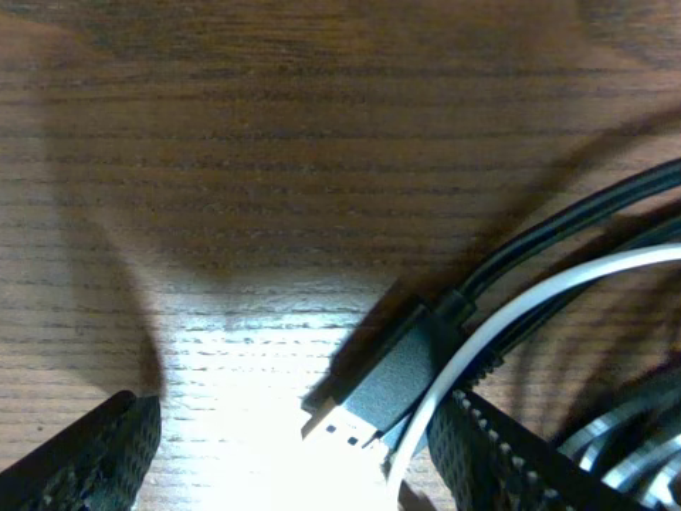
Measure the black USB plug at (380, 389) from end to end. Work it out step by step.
Physical size ≈ 4.0 cm
Endpoints: (343, 445), (447, 291)
Apparent size = √((447 − 343)² + (445 − 291)²) = 186 px
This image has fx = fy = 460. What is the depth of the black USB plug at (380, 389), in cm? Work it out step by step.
Depth = focal length × physical size ÷ apparent size = 460 × 4.0 ÷ 186 = 9.9 cm
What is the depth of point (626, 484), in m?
0.11
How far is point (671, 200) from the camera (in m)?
0.09
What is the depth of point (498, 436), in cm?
7.5
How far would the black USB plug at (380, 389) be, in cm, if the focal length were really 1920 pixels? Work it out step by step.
Depth = focal length × physical size ÷ apparent size = 1920 × 4.0 ÷ 186 = 41.3 cm
